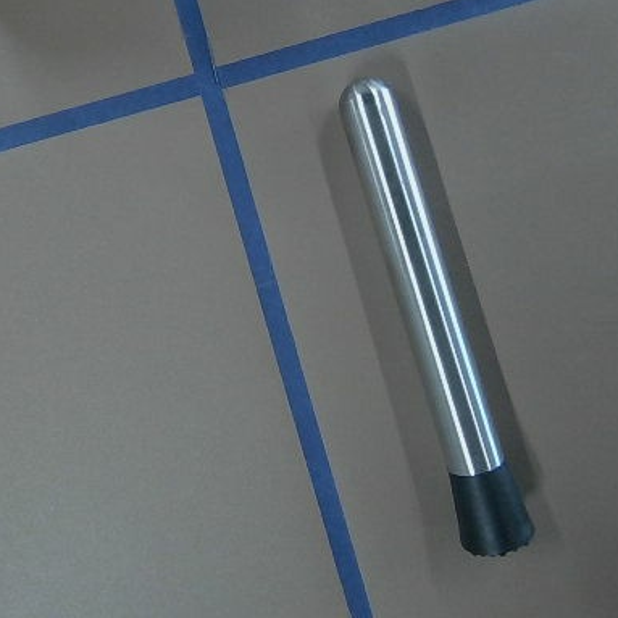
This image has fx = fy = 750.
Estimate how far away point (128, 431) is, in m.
0.338
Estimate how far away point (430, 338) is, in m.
0.320
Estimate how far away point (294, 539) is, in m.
0.342
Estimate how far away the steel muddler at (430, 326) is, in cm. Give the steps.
True size ≈ 21.0 cm
Endpoints: (353, 85), (503, 554)
Size in the image = sqrt((503 - 353)^2 + (554 - 85)^2) = 492 px
Depth = focal length * true size / size in the image = 750 * 21.0 / 492 = 32.0 cm
